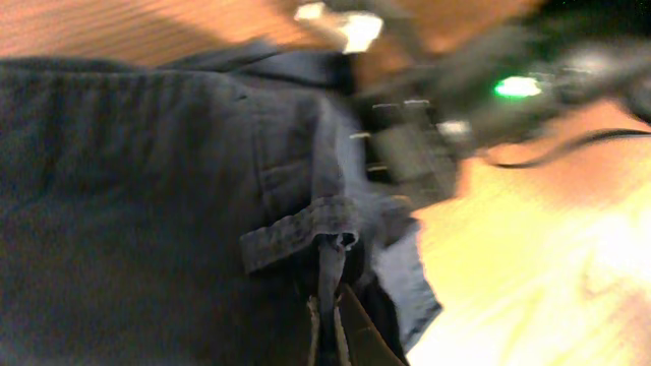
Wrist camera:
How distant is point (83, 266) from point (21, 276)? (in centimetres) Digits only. 2.9
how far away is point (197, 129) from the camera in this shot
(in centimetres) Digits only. 21.5
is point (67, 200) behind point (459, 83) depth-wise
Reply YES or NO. YES
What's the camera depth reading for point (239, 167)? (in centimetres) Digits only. 21.6
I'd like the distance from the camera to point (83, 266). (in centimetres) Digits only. 19.2
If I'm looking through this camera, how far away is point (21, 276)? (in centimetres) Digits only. 18.2
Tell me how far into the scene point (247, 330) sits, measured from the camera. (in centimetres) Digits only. 20.0
